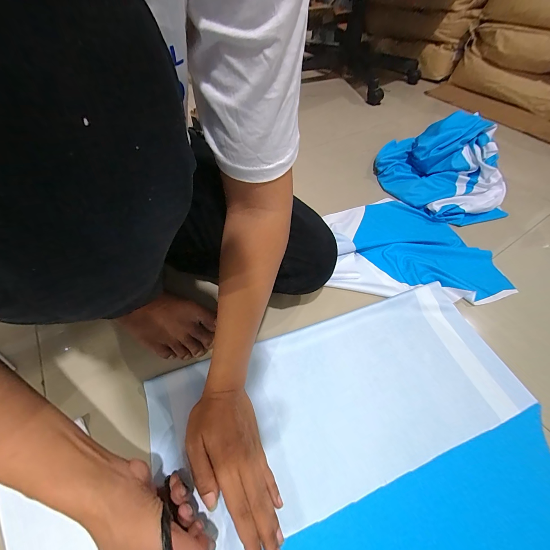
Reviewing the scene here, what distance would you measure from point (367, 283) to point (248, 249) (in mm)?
312

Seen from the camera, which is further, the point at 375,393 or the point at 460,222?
the point at 460,222

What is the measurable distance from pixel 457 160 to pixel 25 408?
3.001 ft

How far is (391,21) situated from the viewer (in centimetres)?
116.0

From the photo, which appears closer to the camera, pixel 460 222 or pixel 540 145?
pixel 460 222

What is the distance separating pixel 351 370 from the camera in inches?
16.75

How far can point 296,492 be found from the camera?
325 mm

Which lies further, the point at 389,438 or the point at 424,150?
the point at 424,150

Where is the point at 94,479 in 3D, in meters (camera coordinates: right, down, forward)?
(-0.168, 0.191, 0.238)

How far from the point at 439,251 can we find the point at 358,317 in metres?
0.27

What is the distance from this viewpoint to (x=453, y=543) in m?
0.36

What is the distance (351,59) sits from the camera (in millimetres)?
1125

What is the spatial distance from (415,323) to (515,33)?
3.708ft

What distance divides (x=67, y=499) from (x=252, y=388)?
227 mm

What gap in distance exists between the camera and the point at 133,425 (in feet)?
1.20

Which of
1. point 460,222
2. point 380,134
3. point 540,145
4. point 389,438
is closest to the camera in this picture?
point 389,438

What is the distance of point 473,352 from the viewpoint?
17.32 inches

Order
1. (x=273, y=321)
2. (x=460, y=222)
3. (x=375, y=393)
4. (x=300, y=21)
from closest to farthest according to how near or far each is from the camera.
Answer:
1. (x=300, y=21)
2. (x=375, y=393)
3. (x=273, y=321)
4. (x=460, y=222)

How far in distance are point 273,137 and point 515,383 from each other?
52.2 cm

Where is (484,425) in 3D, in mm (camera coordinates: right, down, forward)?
(305, 220, 372)

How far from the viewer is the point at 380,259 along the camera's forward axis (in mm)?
558

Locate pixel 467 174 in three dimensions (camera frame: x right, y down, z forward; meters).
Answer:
(0.499, -0.259, 0.660)

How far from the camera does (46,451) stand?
0.23 meters
